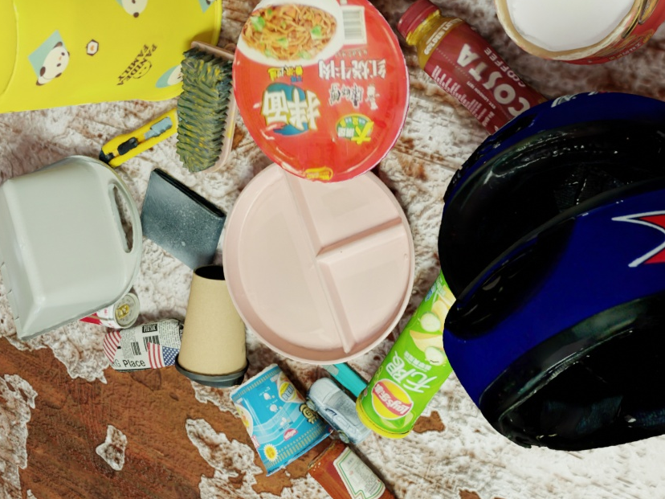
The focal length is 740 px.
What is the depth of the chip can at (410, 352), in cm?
77.9
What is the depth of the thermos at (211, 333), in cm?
91.2
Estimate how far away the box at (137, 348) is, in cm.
101.6
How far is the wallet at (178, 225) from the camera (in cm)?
92.5
